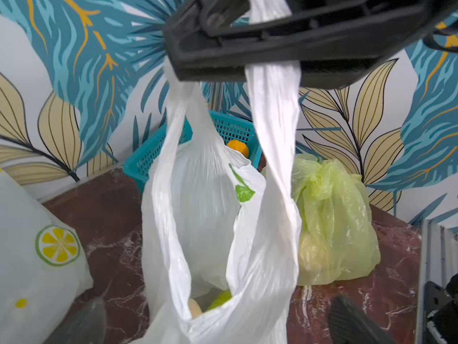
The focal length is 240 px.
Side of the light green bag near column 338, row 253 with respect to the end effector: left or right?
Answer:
right
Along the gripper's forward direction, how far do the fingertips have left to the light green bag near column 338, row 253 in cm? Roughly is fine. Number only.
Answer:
25
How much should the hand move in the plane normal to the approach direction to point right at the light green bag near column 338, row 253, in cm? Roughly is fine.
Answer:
21 to the right, then 23 down
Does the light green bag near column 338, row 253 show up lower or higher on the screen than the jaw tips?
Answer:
higher
